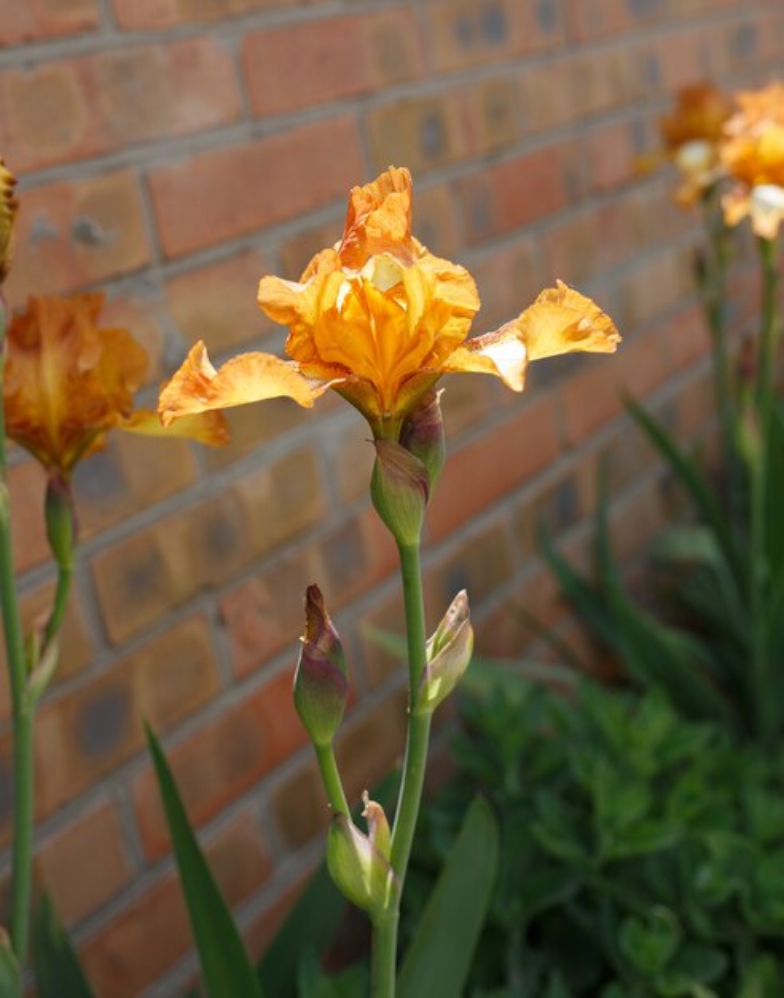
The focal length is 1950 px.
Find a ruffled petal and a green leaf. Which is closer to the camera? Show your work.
Ruffled petal: pixel (231, 385), depth ≈ 56.2 cm
Green leaf: pixel (693, 488), depth ≈ 112.9 cm
Compare the depths: 56.2 < 112.9
Closer: ruffled petal
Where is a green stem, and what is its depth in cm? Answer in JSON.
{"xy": [759, 493], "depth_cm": 104.8}
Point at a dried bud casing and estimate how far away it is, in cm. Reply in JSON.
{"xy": [321, 673], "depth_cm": 60.6}
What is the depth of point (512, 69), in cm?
110.0
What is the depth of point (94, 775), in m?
0.84
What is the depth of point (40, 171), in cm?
79.4
